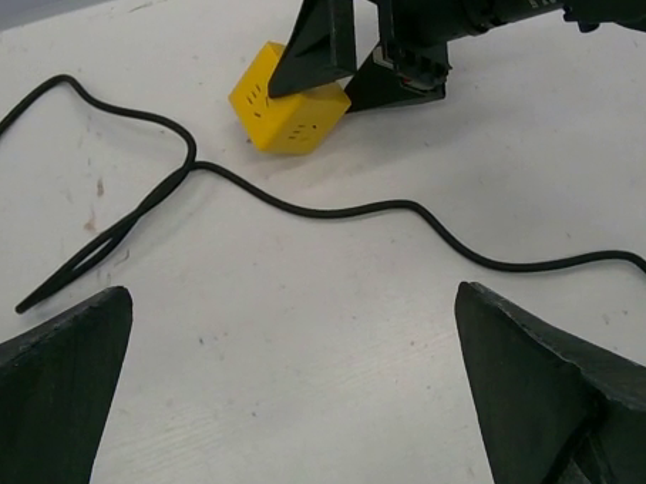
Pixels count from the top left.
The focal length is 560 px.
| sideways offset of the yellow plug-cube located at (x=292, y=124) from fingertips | 14 millimetres left |
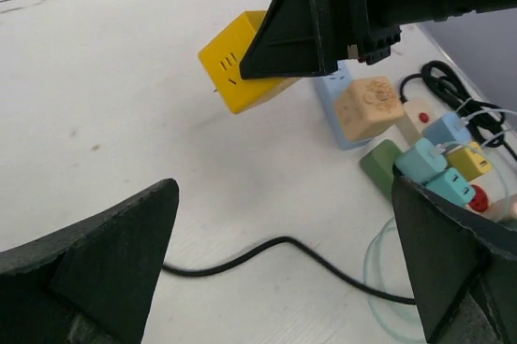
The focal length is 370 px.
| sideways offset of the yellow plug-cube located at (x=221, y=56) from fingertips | 55 millimetres left |
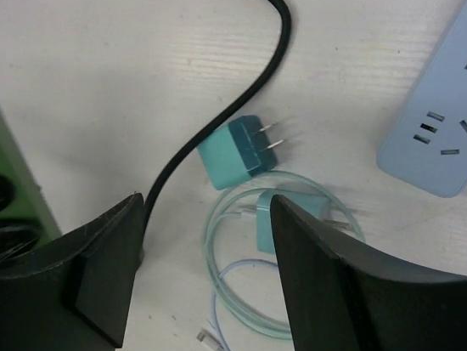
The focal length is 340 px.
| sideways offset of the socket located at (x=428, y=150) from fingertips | 114 millimetres right |
